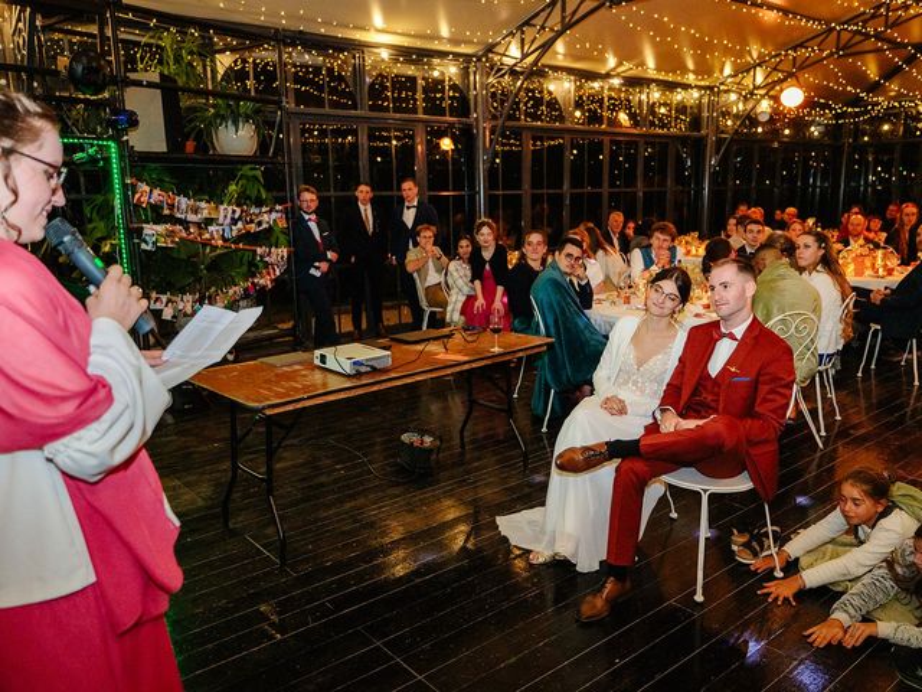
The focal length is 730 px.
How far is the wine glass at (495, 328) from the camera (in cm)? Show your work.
Edge pixels: (495, 310), (495, 351)
Real size ~ 22.4 cm
Apparent size = 351 - 310 = 41 px
Distance = focal length * real size / apparent size = 730 * 22.4 / 41 = 398.8 cm
